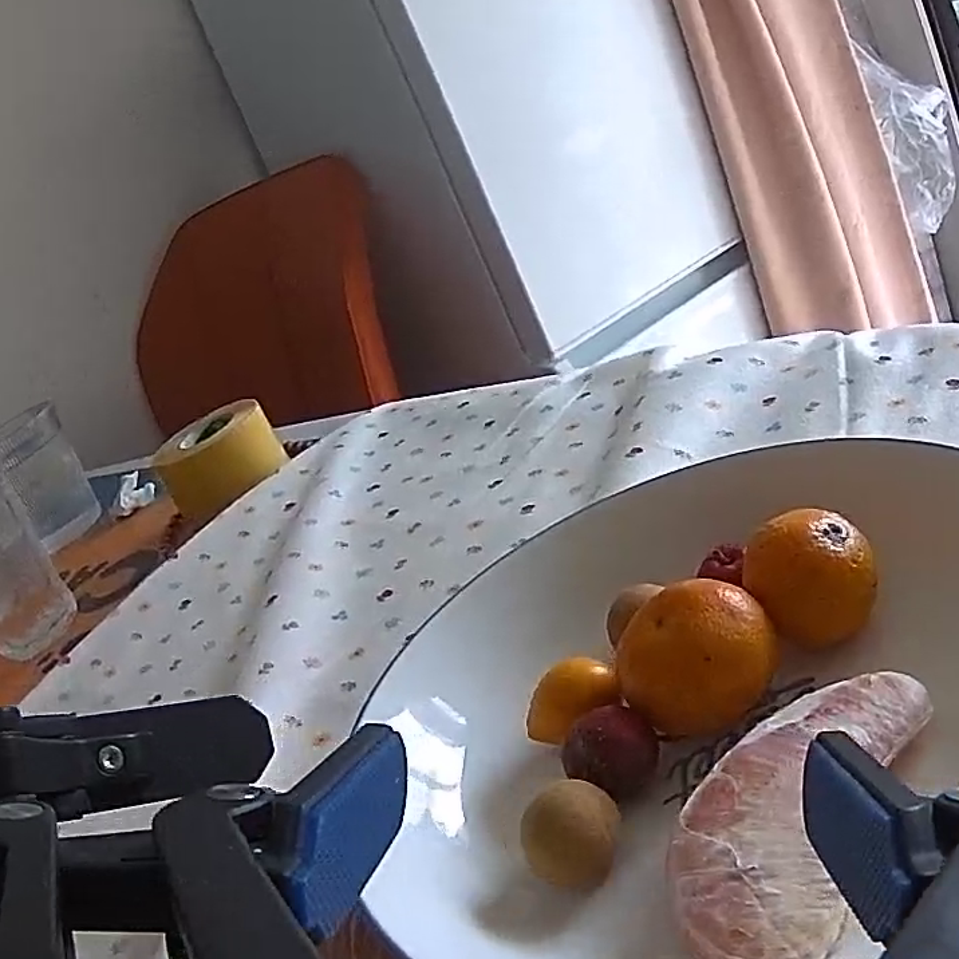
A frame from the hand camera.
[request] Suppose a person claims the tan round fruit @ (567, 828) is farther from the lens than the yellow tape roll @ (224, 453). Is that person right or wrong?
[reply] wrong
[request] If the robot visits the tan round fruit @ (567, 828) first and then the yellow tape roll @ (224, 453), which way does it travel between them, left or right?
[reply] left
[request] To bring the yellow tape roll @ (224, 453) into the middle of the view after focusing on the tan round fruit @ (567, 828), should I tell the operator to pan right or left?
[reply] left
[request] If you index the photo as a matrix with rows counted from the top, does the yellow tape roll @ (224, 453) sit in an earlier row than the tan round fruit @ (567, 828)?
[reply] yes
